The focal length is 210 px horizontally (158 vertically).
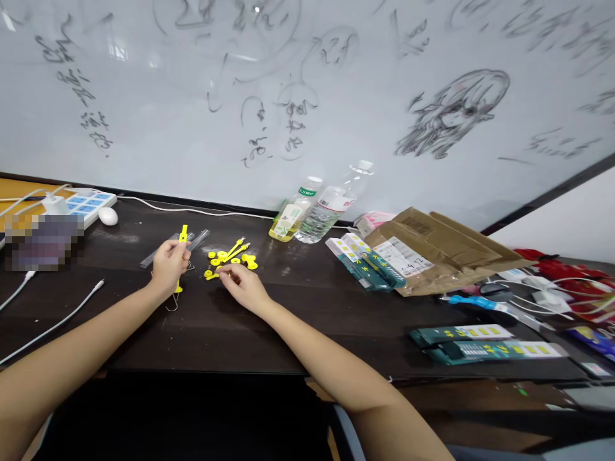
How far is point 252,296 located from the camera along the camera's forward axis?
0.344 metres

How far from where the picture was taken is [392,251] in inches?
26.06

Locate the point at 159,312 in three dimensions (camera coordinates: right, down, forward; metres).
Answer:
(-0.251, 0.191, 0.301)

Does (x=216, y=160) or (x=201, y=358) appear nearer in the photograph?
(x=201, y=358)

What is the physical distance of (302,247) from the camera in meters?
0.697

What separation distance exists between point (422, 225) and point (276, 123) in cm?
47.8

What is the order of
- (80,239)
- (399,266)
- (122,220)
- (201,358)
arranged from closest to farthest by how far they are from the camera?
(201,358) → (80,239) → (122,220) → (399,266)

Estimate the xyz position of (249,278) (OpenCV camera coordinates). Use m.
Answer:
(-0.099, 0.112, 0.352)

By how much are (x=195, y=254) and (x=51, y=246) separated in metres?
0.323

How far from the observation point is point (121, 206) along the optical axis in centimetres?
48.0

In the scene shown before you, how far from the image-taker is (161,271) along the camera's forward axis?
28.5 cm

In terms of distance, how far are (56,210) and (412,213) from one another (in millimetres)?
848

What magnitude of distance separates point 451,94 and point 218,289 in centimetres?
74.8

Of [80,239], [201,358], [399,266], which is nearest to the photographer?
[201,358]

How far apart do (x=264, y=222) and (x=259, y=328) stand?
1.387ft

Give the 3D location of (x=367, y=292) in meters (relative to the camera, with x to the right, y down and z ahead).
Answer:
(0.135, 0.201, 0.579)

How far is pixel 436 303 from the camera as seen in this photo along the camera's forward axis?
663mm

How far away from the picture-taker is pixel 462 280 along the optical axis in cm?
60.2

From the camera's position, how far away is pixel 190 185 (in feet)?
1.864

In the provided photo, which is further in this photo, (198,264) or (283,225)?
(283,225)

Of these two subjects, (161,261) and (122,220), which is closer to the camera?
(161,261)

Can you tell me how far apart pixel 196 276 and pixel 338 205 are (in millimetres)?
405

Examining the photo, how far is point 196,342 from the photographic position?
0.953ft
